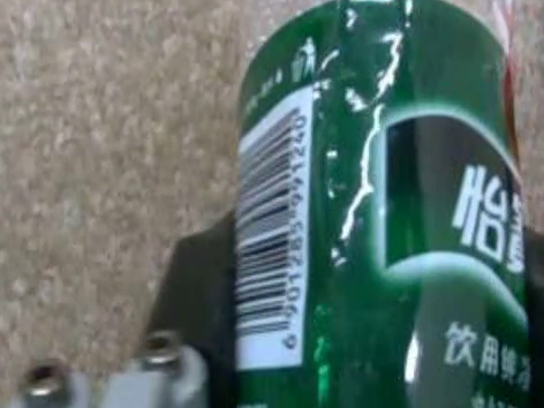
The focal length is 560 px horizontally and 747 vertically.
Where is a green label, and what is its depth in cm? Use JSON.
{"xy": [384, 332], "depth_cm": 8.3}
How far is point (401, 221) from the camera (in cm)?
8.6
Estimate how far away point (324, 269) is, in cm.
8.7
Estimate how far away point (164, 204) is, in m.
0.132
